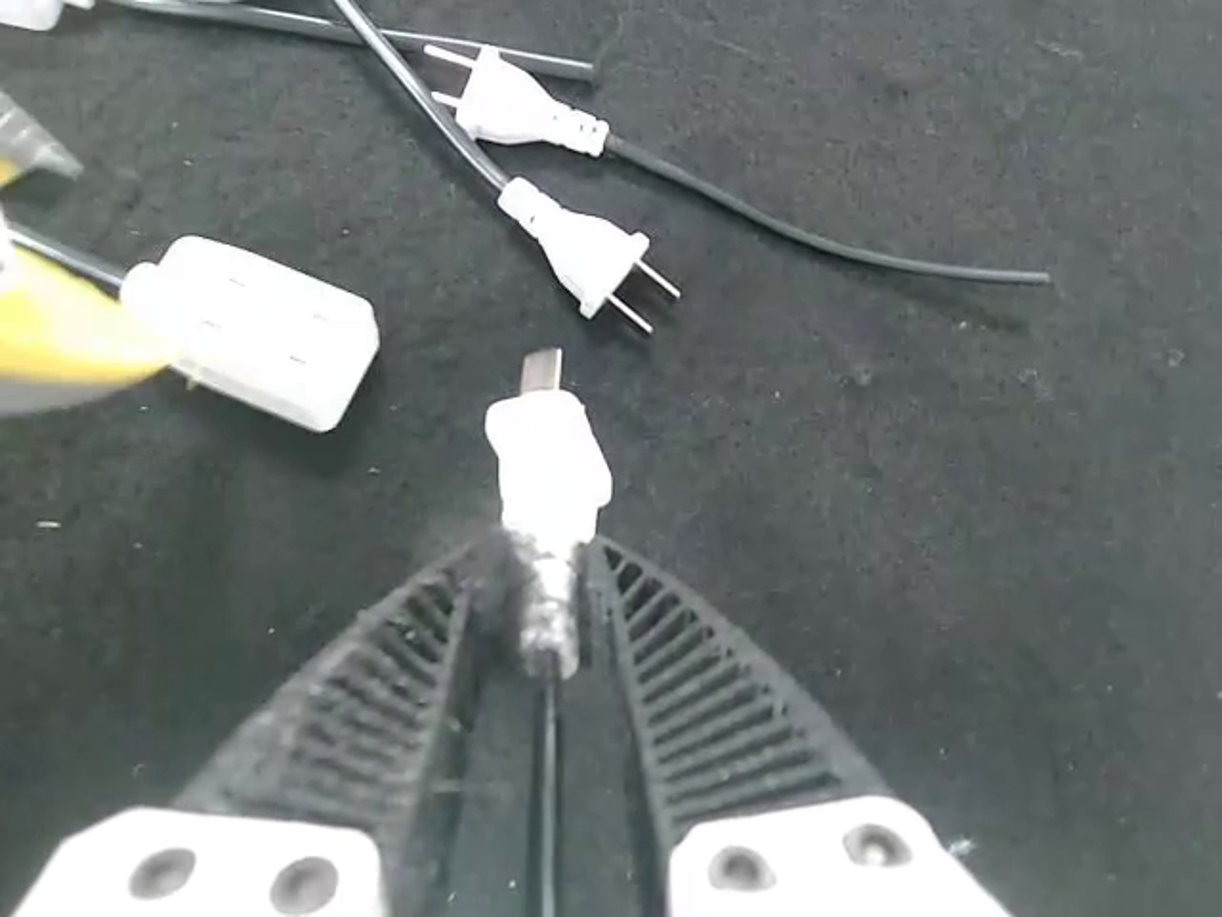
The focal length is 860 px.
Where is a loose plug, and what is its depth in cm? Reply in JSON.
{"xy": [581, 245], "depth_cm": 22.0}
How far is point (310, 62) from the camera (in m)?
0.231
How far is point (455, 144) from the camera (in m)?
0.224
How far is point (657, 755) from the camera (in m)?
0.092
